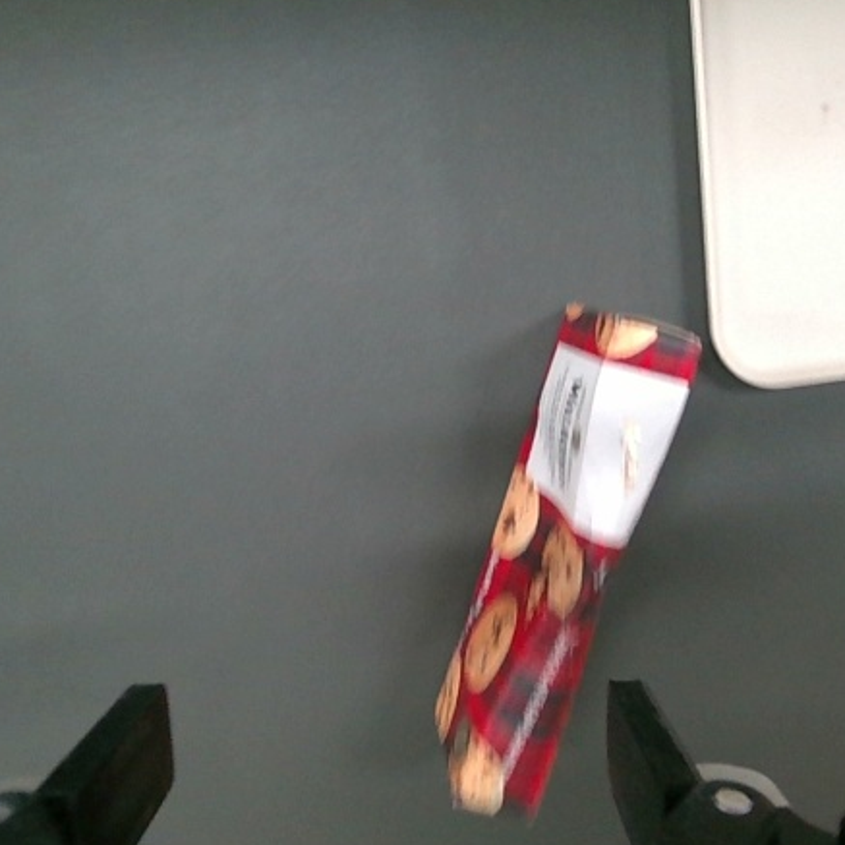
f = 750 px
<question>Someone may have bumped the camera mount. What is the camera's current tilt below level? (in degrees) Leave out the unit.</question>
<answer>81</answer>
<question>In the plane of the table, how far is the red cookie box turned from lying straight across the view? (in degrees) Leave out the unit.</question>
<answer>74</answer>
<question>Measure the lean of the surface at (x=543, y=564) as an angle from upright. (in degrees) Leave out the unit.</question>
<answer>13</answer>
